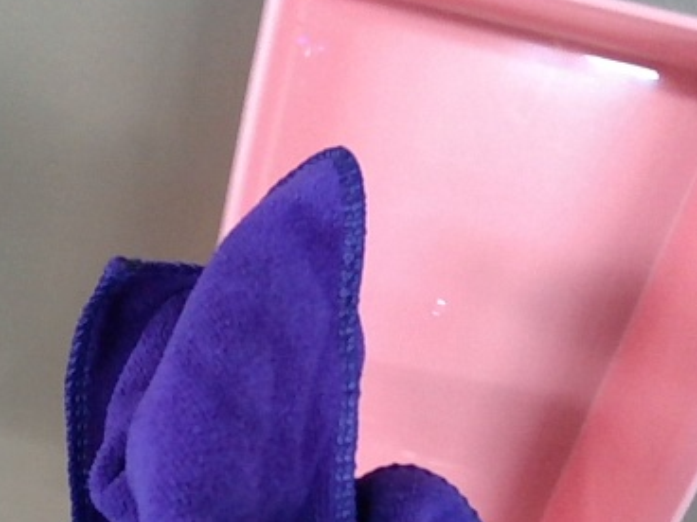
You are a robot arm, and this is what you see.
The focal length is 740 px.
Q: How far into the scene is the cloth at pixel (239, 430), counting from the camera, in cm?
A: 14.0 cm
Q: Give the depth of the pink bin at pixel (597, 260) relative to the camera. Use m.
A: 0.416 m
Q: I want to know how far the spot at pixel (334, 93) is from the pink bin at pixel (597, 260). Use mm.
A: 168 mm
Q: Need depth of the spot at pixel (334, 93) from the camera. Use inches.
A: 15.0 in
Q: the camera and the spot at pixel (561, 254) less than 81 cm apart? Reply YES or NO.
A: YES
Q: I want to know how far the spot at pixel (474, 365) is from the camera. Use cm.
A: 43.0 cm
